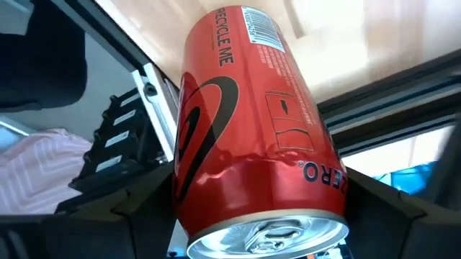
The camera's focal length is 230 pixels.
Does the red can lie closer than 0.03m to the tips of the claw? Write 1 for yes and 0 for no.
0

